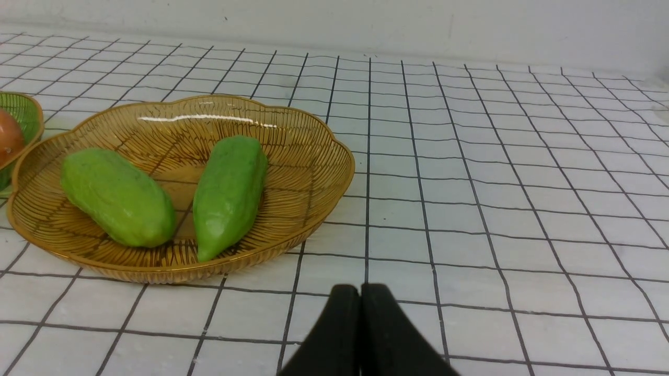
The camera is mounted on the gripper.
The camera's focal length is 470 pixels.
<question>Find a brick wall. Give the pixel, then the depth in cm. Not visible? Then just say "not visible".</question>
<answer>not visible</answer>
<question>Point to an amber plate. Not visible? Then just say "not visible".</question>
<answer>(313, 156)</answer>
